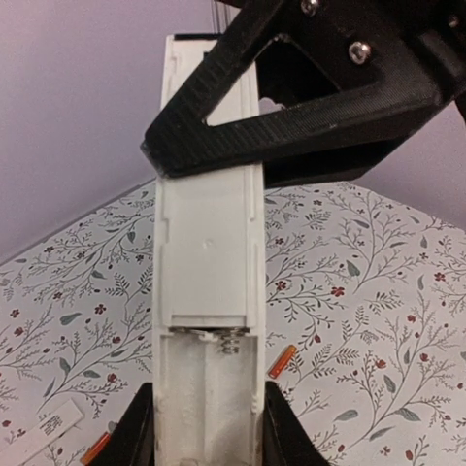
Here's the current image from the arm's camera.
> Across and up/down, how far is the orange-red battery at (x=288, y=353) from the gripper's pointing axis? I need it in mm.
Right: 87mm, down: 175mm.
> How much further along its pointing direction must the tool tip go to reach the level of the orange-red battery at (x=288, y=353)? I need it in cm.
Approximately 18cm.
